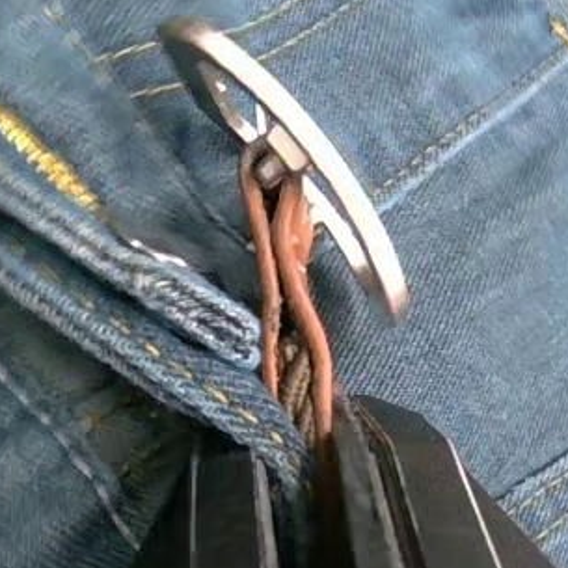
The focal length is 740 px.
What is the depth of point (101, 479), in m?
0.087
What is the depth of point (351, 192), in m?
0.090
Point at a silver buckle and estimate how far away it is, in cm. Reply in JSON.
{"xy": [205, 58], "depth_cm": 8.9}
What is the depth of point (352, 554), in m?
0.066
